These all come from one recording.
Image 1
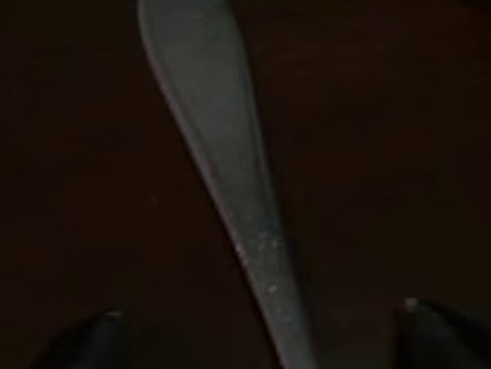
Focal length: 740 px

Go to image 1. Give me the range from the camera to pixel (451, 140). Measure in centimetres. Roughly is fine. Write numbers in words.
twelve centimetres
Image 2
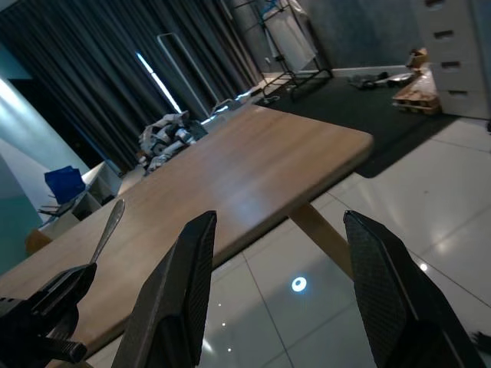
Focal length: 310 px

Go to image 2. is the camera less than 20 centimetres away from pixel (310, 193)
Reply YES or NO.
NO
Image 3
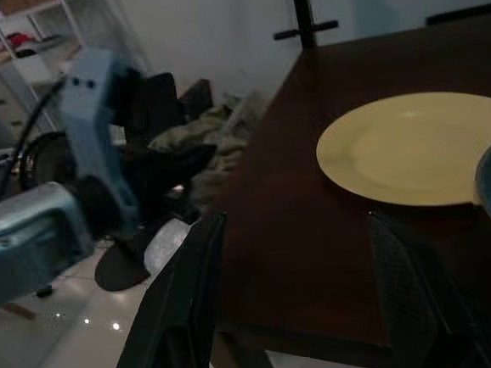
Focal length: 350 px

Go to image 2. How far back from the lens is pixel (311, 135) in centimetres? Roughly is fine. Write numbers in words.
fifty centimetres
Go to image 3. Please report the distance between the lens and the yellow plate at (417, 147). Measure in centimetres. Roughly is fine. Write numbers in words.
thirty-five centimetres
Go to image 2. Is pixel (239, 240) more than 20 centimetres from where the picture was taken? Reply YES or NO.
YES
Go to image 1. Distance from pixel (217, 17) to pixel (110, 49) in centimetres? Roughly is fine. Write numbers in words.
two centimetres
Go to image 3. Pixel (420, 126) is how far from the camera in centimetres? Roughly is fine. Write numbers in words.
thirty-seven centimetres
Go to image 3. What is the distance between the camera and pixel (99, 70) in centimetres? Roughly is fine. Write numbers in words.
twenty centimetres
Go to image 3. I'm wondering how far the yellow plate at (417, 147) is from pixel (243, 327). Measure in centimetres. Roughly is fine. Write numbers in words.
twenty-five centimetres
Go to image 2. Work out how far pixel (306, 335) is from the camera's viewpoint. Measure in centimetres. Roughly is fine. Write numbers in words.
ninety-one centimetres
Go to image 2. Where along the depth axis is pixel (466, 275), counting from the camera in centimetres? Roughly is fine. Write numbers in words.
eighty-two centimetres
